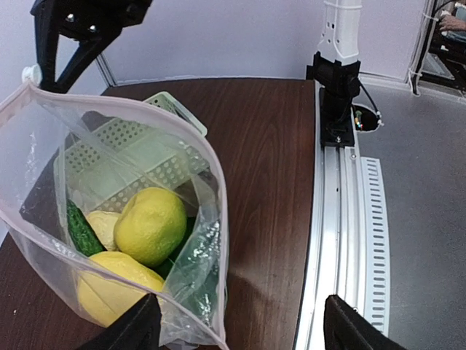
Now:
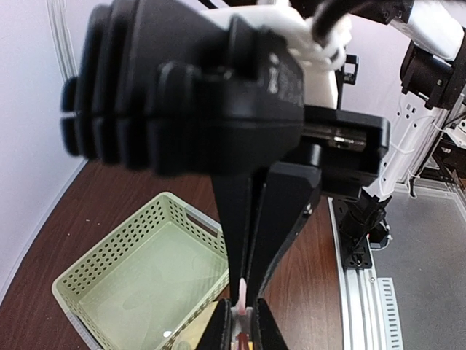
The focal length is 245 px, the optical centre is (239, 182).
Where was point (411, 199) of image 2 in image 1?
[415, 97]
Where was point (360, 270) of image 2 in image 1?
[341, 148]
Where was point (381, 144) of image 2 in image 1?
moved
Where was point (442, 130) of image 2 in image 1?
[433, 18]
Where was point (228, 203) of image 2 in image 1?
moved
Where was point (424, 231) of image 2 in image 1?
[425, 124]
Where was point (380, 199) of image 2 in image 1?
[342, 62]
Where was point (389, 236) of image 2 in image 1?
[379, 122]
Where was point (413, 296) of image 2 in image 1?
[405, 181]
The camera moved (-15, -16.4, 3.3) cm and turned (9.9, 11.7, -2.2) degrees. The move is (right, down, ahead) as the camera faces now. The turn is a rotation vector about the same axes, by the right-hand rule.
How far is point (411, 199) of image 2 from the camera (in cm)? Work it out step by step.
Match in image 1: (415, 97)
Lens distortion: too large to triangulate
Depth ~ 60.2 cm
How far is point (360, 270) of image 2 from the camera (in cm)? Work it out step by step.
Match in image 1: (341, 148)
Lens distortion: too large to triangulate
Depth ~ 44.8 cm
